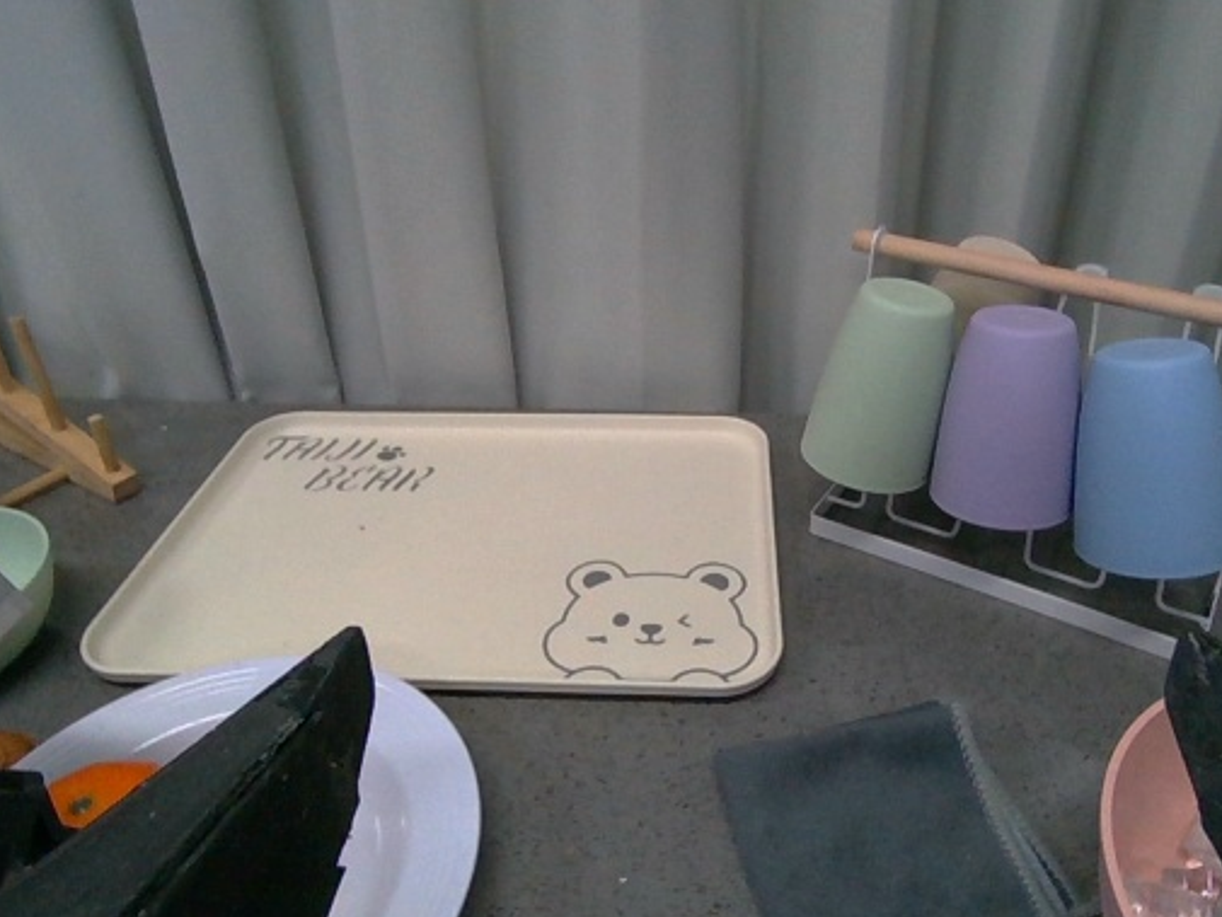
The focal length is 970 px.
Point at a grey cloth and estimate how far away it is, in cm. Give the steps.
Location: (903, 884)
Edge pixels: (754, 895), (1026, 827)
Span in the image = √((1026 - 754)² + (895 - 827)²) = 280 px
Real span ≈ 12.2 cm
Depth = focal length × real span / span in the image = 970 × 12.2 / 280 = 42.3 cm
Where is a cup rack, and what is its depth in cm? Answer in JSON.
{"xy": [1034, 569], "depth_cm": 56.3}
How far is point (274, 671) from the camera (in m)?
0.471
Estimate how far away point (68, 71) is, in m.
0.635
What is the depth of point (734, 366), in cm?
74.8
